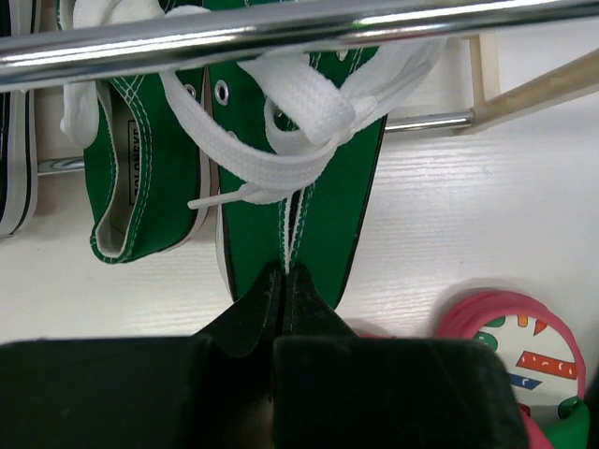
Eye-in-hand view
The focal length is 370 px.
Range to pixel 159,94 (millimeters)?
169

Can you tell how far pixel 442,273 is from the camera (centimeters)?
26.9

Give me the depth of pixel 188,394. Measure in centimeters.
3.3

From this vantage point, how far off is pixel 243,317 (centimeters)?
8.9

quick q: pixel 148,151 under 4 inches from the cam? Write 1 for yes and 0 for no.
0

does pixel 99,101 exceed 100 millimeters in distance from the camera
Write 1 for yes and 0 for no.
1

